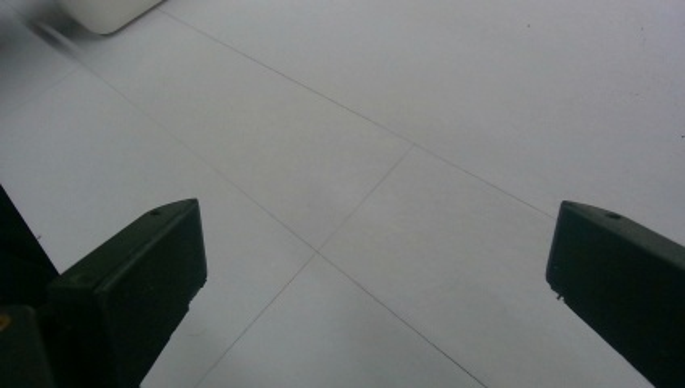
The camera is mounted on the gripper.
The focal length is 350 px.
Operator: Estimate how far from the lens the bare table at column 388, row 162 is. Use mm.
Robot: The depth is 222 mm.
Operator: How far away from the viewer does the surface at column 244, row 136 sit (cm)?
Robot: Around 25.1 cm.
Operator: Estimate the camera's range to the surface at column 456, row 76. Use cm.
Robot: Somewhere near 25.1 cm.
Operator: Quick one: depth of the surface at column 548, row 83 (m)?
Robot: Around 0.236 m.
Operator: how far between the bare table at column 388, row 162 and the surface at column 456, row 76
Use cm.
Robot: Best guess: 8.8 cm.
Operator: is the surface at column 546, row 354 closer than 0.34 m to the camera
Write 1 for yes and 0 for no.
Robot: 1
